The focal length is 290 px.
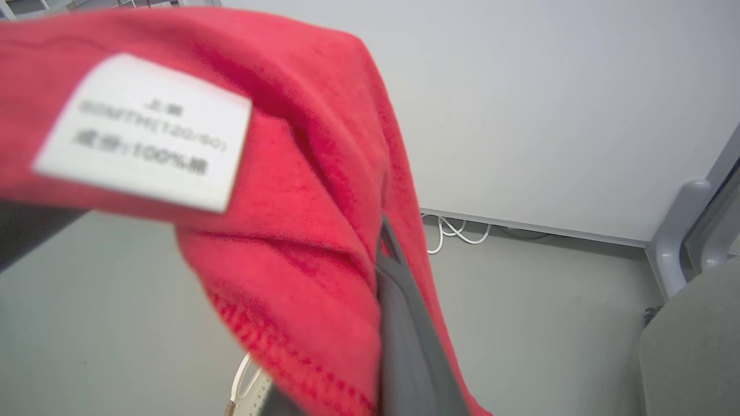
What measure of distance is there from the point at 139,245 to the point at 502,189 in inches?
46.06

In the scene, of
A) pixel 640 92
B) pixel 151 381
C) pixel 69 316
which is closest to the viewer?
pixel 640 92

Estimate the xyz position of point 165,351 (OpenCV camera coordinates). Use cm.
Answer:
(-47.4, 33.7, 64.2)

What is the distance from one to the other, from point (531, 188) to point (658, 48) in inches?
11.84

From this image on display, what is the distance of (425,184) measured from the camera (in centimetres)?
71.4

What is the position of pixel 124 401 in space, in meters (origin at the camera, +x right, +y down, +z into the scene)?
(-0.515, 0.411, 0.563)

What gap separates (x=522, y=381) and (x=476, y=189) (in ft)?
1.286

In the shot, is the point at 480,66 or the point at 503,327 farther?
the point at 503,327

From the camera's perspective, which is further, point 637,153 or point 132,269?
point 132,269

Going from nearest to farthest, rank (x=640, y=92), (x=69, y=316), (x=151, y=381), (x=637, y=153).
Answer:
(x=640, y=92) < (x=637, y=153) < (x=151, y=381) < (x=69, y=316)

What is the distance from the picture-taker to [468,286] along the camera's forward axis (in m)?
0.652

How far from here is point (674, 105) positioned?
0.414 m

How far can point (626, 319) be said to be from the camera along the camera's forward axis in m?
0.534

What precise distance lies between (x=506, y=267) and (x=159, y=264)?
3.338 ft

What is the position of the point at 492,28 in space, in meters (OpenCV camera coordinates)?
(0.206, -0.294, 0.455)

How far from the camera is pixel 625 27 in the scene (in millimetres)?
384

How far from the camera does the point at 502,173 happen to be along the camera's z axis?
0.609 meters

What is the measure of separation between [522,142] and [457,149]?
0.420 ft

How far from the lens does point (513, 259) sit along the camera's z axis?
0.689 meters

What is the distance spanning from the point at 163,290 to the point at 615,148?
112.4 cm

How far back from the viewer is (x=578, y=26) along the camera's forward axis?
40.8cm

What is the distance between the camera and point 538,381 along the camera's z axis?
483 millimetres

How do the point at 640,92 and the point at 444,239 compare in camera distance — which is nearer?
the point at 640,92
